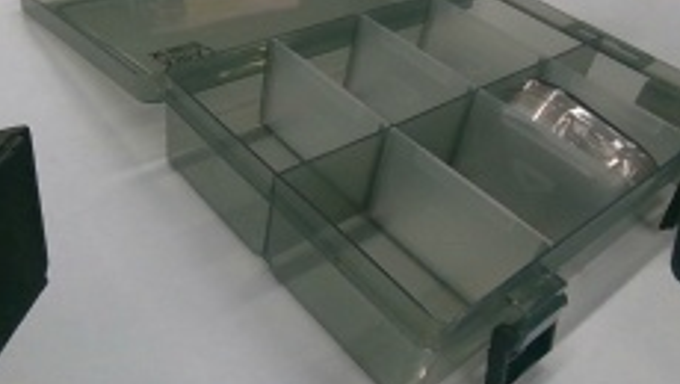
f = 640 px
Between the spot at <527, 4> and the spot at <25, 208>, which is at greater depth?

the spot at <527, 4>

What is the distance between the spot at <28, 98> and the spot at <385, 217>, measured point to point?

156 mm

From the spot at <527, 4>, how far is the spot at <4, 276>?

293 mm

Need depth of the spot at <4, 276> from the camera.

78 mm

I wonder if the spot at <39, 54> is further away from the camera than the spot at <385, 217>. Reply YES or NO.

YES

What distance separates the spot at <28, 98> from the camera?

255 mm

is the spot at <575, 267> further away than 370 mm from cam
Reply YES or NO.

NO

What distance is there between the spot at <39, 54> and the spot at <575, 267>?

240 mm

